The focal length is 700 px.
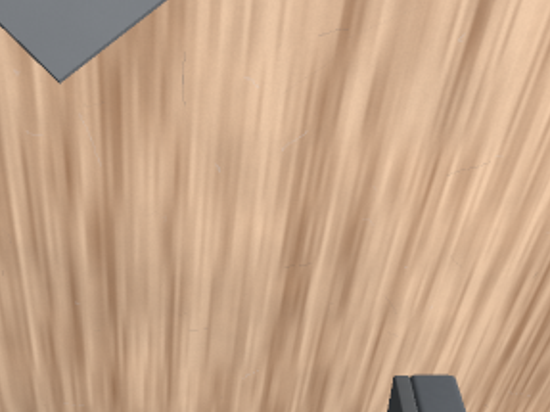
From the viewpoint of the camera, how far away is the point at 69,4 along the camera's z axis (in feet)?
0.59

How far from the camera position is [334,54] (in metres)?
0.22

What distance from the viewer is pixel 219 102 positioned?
225mm

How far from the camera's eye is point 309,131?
23.6 centimetres

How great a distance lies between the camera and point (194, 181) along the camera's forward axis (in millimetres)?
242

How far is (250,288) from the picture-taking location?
0.904 feet

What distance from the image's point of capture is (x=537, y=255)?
285mm

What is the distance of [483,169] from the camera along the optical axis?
255mm

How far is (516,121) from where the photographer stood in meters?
0.24
